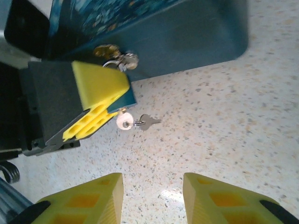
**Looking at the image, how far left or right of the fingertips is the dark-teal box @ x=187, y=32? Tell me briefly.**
For the dark-teal box @ x=187, y=32: 22 millimetres right.

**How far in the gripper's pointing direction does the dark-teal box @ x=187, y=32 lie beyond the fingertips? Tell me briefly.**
58 millimetres more.

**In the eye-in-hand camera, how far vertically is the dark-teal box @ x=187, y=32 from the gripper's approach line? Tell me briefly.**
Jog 67 millimetres up.

